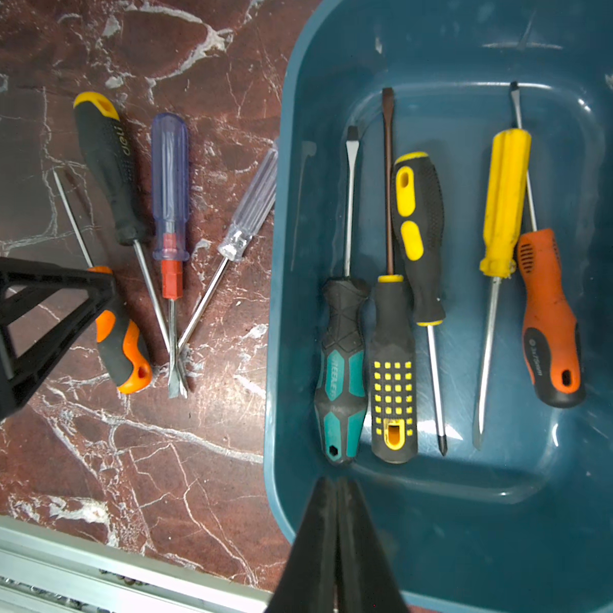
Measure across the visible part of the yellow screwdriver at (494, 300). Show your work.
Actual size: about 16.1 cm
Edge pixels: (478, 449), (513, 129)
Size in pixels = sqrt((513 - 478)^2 + (449 - 129)^2) = 322 px
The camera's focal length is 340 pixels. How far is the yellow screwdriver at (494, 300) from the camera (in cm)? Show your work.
Distance from the camera = focal length * actual size / size in pixels = 340 * 16.1 / 322 = 17.0 cm
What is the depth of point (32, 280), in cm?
16.1
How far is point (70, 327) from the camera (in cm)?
18.3
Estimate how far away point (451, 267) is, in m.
0.196
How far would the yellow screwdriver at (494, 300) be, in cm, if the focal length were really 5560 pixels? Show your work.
Distance from the camera = focal length * actual size / size in pixels = 5560 * 16.1 / 322 = 278.0 cm
